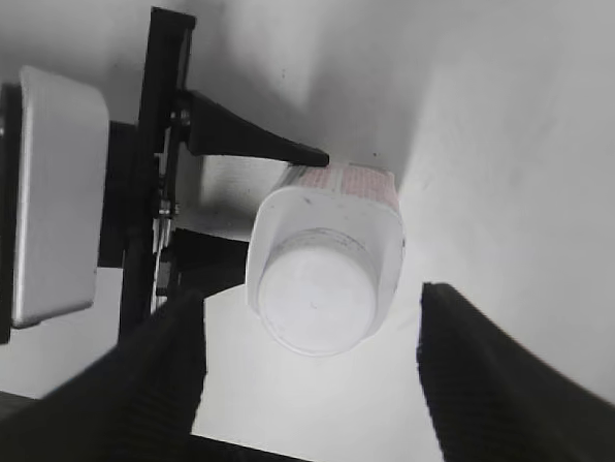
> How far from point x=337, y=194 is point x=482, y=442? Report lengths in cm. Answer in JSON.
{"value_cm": 11.3}
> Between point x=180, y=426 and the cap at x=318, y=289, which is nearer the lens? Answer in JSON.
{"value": "point x=180, y=426"}
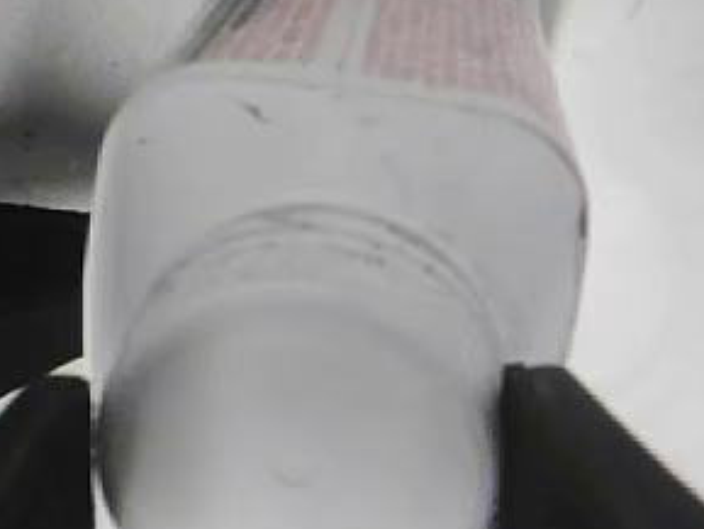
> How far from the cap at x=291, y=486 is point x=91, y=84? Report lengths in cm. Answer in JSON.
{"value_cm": 13.8}
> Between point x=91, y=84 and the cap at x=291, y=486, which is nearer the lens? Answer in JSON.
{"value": "cap at x=291, y=486"}
